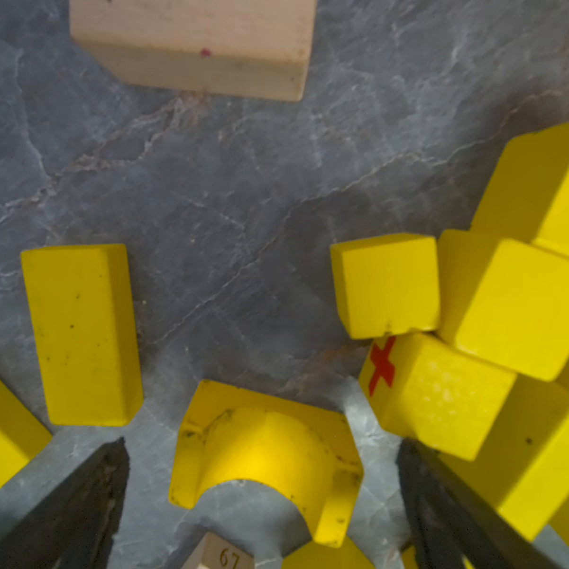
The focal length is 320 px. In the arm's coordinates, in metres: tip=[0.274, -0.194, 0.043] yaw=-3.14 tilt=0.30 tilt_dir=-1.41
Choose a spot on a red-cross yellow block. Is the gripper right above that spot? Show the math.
Red-cross yellow block: at (435, 392)
Going straight down, the gripper lands at: (256, 419)
Gap right in the picture ≈ 0.051 m
Gap up in the picture ≈ 0.022 m
Picture right, in the arm's axes = (cos(yaw), sin(yaw)) = (cos(-3.14), sin(-3.14)) = (-1.000, -0.002)
Picture up, in the arm's axes = (-sin(yaw), cos(yaw)) = (0.002, -1.000)
Move = gap right × picture right + gap up × picture up = 0.051 × (-1.000, -0.002) + 0.022 × (0.002, -1.000) = (-0.051, -0.022) m
Target = tip + move = (0.274, -0.194) + (-0.051, -0.022) = (0.223, -0.216) m
Length of the move = √((-0.051)² + (-0.022)²) = 0.056 m
Lined up (within 0.02 m)? 0.056 ≥ 0.02, so no
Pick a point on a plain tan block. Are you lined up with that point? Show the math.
Plain tan block: at (229, 48)
Going straight down, the gripper lands at: (256, 419)
Gap right in the picture ≈ -0.005 m
Gap up in the picture ≈ 0.105 m
Picture right, in the arm's axes = (cos(yaw), sin(yaw)) = (cos(-3.14), sin(-3.14)) = (-1.000, -0.002)
Picture up, in the arm's axes = (-sin(yaw), cos(yaw)) = (0.002, -1.000)
Move = gap right × picture right + gap up × picture up = -0.005 × (-1.000, -0.002) + 0.105 × (0.002, -1.000) = (0.005, -0.105) m
Target = tip + move = (0.274, -0.194) + (0.005, -0.105) = (0.279, -0.299) m
Length of the move = √(0.005² + (-0.105)²) = 0.105 m
Lined up (within 0.02 m)? 0.105 ≥ 0.02, so no
